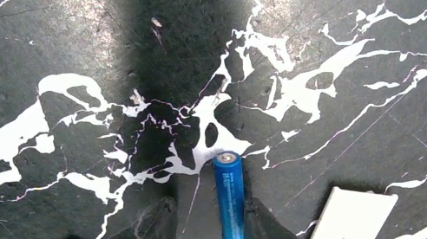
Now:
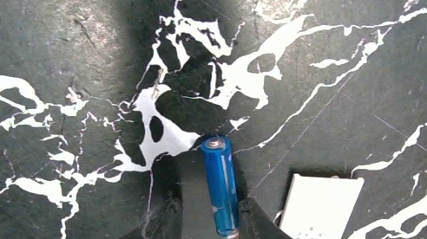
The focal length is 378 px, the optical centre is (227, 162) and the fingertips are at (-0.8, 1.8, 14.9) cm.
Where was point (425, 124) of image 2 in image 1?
out of view
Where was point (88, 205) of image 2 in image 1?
[132, 203]
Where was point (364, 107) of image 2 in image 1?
[407, 129]
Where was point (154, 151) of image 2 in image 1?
[205, 156]
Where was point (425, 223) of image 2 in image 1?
out of view
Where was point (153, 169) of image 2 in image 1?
[201, 173]
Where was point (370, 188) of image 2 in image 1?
[400, 204]
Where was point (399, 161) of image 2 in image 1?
out of view
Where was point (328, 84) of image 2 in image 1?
[377, 104]
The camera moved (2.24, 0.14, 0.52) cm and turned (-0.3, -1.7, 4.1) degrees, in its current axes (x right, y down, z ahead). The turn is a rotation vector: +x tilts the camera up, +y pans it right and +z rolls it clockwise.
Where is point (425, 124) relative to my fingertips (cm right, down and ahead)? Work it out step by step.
Same point in image 1: out of view, so can't triangulate
Depth by eye ≈ 14.3 cm
Right of the camera = (x - centre x) × depth / focal length = (425 - 227) × 14.3 / 378 = 7.5 cm
Down from the camera = (y - centre y) × depth / focal length = (124 - 162) × 14.3 / 378 = -1.4 cm
From the fingertips = (right, down, depth) - fingertips = (7.5, -1.4, 14.3) - (-0.8, 1.8, 14.9) = (8.3, -3.2, -0.6) cm
Between the fingers? no
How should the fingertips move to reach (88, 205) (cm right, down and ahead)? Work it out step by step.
Same point in image 1: (132, 203)
Lens distortion: small
With the camera's turn undone = (132, 203) rotated by (0.3, 1.7, -4.1) degrees = (147, 207)
Parallax in x = 147 - 88 = 59 px
Pixels from centre = 147 - 227 = -80 px
Depth = (focal length × move right - pixels from centre × move ahead) / parallax = (378 × 2.24 - (-80) × 0.52) / 59 = (846.72 - (-41.6)) / 59 = 888.32 / 59 = 15.1 cm
Right of the camera = (x - centre x) × depth / focal length = (88 - 227) × 15.1 / 378 = -5.6 cm
Down from the camera = (y - centre y) × depth / focal length = (205 - 162) × 15.1 / 378 = 1.7 cm
From the fingertips = (right, down, depth) - fingertips = (-5.6, 1.7, 15.1) - (-0.8, 1.8, 14.9) = (-4.8, -0.1, 0.2) cm
Between the fingers? maybe
